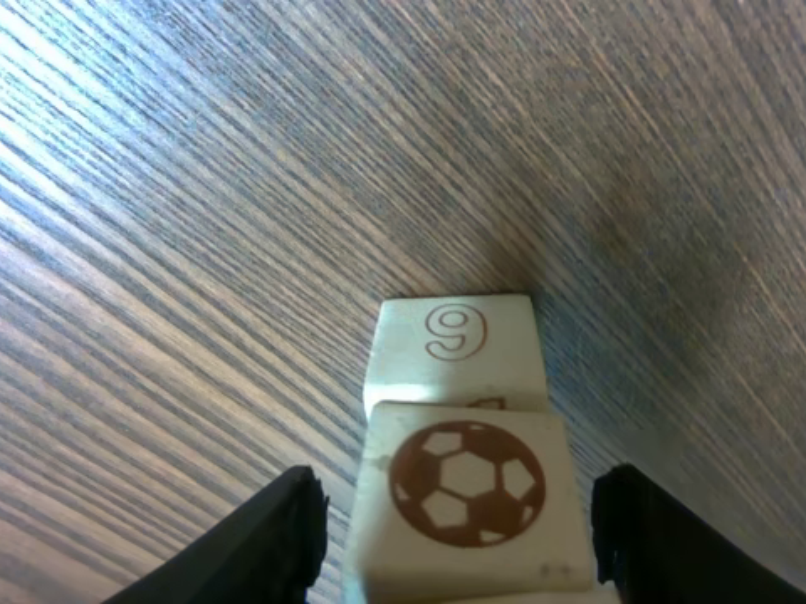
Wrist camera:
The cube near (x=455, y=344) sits 3 cm from the gripper's fingertips.
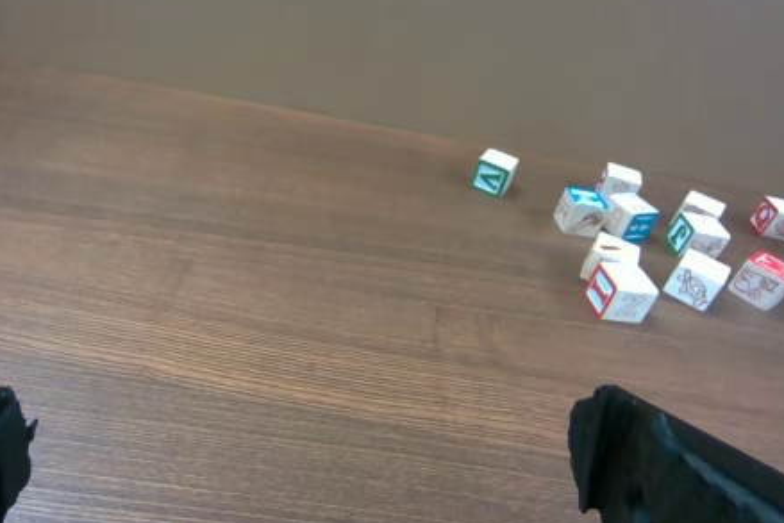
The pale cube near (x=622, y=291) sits 36 cm from the gripper's fingertips.
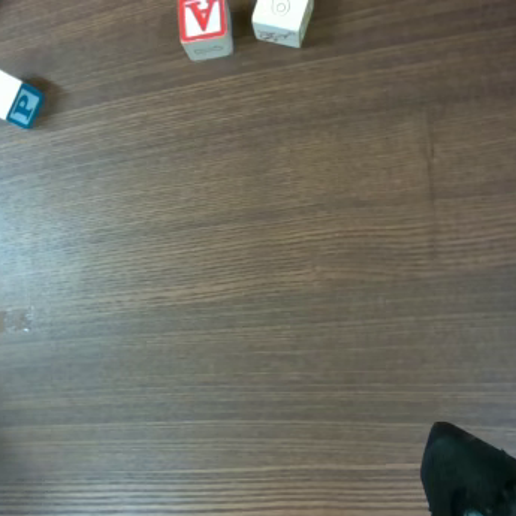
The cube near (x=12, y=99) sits 31 cm from the gripper's fingertips.
